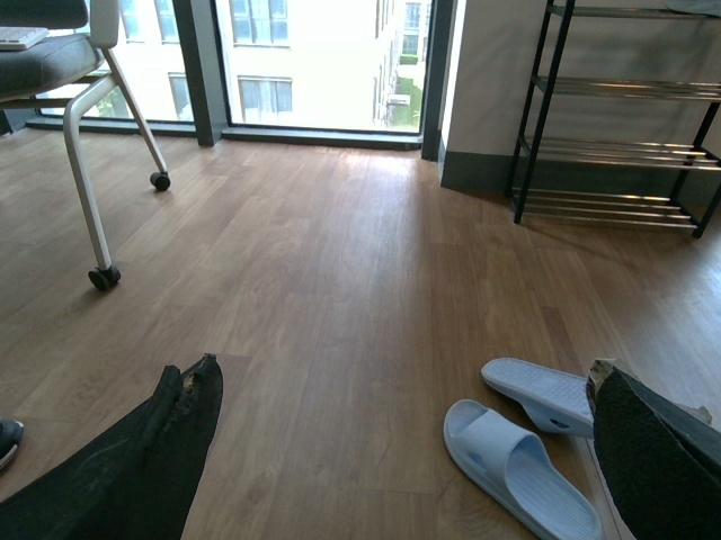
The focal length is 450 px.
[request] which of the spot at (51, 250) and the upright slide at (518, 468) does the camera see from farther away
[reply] the spot at (51, 250)
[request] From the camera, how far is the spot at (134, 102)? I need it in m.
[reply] 1.09 metres
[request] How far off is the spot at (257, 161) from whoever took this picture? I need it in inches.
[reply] 66 inches
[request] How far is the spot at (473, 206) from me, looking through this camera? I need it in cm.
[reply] 135 centimetres
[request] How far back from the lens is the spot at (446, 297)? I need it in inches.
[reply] 37 inches
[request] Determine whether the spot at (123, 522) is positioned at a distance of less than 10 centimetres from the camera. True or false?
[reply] true
